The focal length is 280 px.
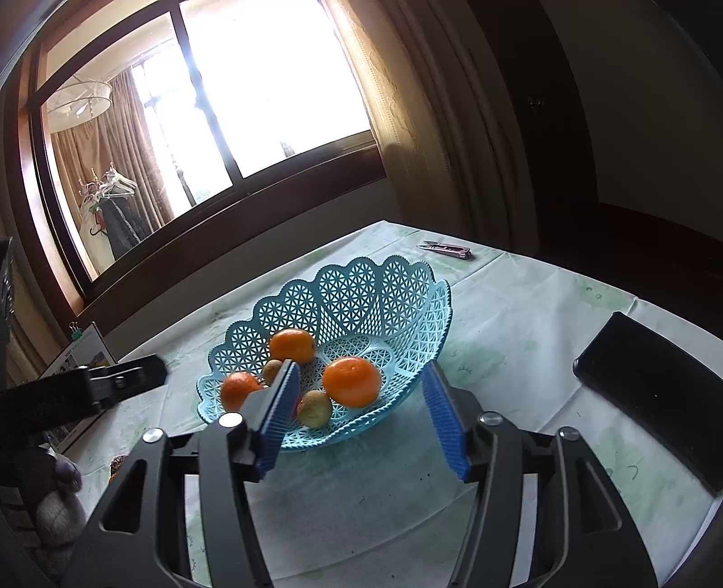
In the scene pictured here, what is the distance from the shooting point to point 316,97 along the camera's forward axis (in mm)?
775

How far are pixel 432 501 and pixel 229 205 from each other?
2.929 feet

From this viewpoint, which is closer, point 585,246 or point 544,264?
point 544,264

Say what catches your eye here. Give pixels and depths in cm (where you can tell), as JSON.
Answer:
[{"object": "black phone", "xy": [654, 393]}, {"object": "small greenish-brown fruit", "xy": [272, 370]}, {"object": "light blue lattice basket", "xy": [361, 289], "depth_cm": 28.7}]

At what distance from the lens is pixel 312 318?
297 millimetres

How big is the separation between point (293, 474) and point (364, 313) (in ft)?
0.554

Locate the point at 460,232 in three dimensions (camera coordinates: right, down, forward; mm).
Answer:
(313, -197, 796)

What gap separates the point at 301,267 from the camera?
1.655 ft

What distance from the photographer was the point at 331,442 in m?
0.125

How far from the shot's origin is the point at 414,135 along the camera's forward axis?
717 mm

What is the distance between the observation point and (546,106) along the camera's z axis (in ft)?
3.318

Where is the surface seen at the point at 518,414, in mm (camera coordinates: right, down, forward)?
(99, 72, 139)

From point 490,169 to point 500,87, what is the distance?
1.950ft

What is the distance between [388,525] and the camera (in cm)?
11.3

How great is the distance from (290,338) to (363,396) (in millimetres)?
100

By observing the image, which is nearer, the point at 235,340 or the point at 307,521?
the point at 307,521

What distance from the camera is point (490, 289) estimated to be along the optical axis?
25.8 centimetres

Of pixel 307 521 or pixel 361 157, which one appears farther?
pixel 361 157
